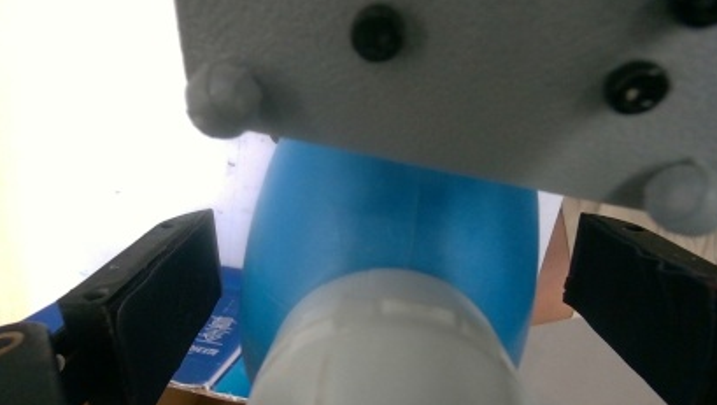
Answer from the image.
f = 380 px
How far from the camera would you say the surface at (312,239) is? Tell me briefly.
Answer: It's 8.0 cm away.
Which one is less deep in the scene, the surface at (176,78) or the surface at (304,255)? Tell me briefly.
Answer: The surface at (304,255) sits closer.
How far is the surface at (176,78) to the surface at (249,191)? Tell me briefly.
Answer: Around 11.8 cm, point to point.
